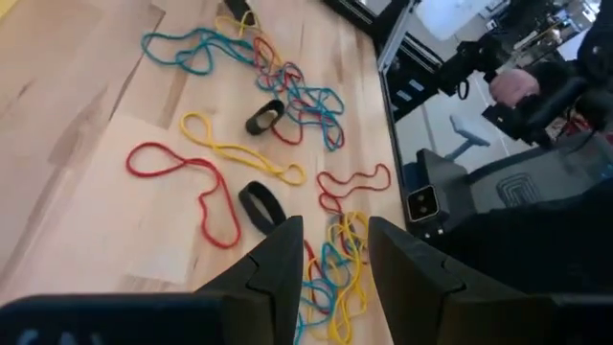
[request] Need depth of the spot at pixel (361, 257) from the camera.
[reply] 34.8 cm
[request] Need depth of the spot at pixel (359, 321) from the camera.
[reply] 30.7 cm
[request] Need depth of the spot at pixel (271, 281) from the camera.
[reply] 6.2 cm
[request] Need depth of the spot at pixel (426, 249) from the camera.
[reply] 7.8 cm
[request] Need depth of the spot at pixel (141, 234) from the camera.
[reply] 22.7 cm
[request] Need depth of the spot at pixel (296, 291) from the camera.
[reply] 8.4 cm
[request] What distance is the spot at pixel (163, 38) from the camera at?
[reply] 32.4 cm
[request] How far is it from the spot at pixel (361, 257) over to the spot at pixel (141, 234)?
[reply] 22.5 cm
